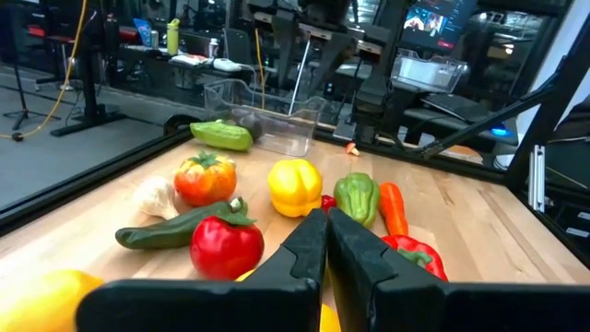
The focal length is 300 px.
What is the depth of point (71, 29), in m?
1.913
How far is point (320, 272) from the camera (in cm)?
6.5
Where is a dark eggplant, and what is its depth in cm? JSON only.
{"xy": [246, 120], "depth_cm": 63.1}
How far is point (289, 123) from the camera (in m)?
0.619
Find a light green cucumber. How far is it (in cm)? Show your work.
Position in the image: (221, 136)
Opposite edges: (190, 127), (253, 140)
Size in the image = √((253 − 190)² + (140 − 127)²) = 64 px
Physical size ≈ 12.8 cm
Distance = focal length × physical size / size in the image = 300 × 12.8 / 64 = 60.0 cm
